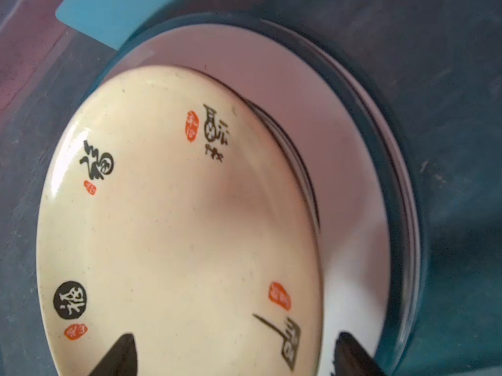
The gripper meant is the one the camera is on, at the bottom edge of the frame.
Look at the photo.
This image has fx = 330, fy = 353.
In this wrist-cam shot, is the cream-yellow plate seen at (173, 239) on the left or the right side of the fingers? left
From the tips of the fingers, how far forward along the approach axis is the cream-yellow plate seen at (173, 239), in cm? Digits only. 5.4
